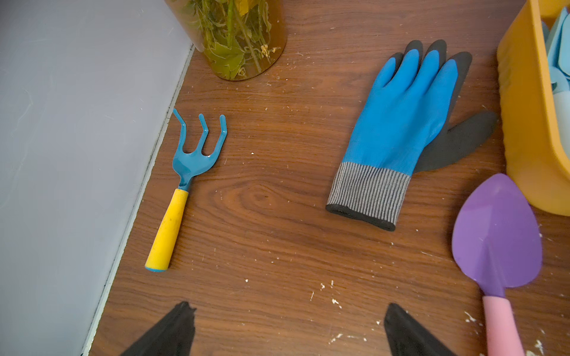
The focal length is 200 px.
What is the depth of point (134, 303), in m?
0.267
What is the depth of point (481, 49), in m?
0.266
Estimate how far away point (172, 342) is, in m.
0.075
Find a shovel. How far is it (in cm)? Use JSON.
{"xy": [495, 244], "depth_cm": 19.7}
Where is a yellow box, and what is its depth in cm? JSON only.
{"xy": [519, 53], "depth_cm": 20.7}
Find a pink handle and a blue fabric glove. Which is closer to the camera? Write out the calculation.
Pink handle: at (503, 340), depth ~ 16.6 cm
Blue fabric glove: at (402, 119), depth ~ 24.0 cm
Compare the depths: 16.6 < 24.0
Closer: pink handle
